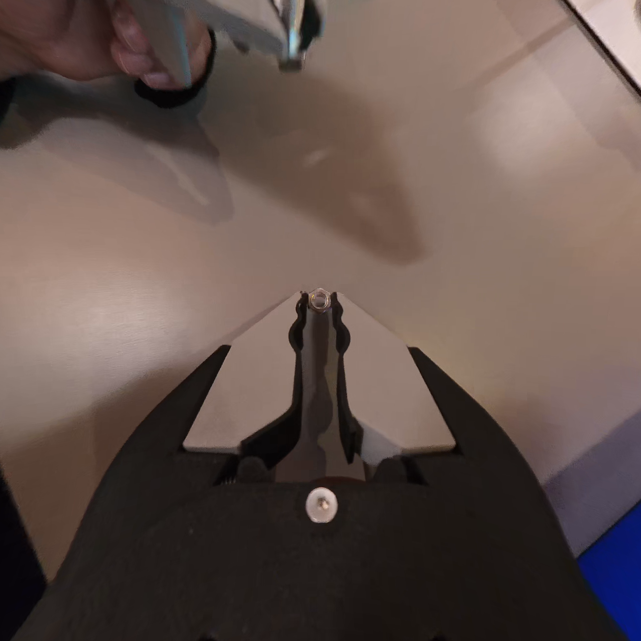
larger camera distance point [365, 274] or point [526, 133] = point [526, 133]
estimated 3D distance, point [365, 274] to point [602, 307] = 16.3 centimeters
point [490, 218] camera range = 18.8 centimeters
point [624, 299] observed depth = 18.4 centimeters
